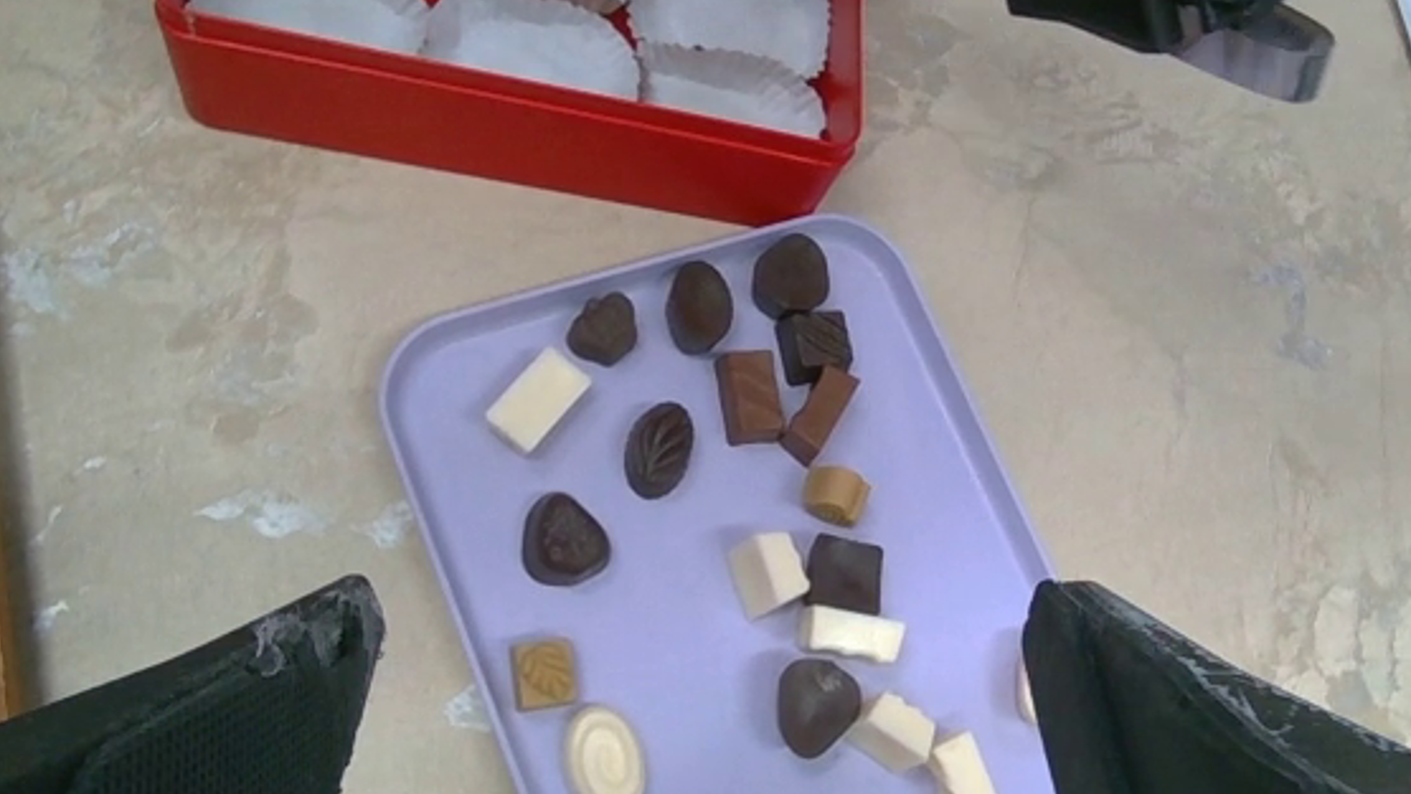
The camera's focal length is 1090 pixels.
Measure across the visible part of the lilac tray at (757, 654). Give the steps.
Real size ≈ 22.0 cm
Endpoints: (504, 745), (1041, 553)
Apparent size = √((1041 - 504)² + (745 - 553)²) = 570 px
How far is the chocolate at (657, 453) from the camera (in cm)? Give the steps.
Real size ≈ 3.6 cm
Endpoints: (646, 498), (670, 405)
Apparent size = √((670 - 646)² + (498 - 405)²) = 96 px
Distance = focal length × real size / apparent size = 1090 × 3.6 / 96 = 40.9 cm
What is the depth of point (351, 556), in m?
0.370
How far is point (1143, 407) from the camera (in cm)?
49.4
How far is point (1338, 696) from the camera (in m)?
0.478
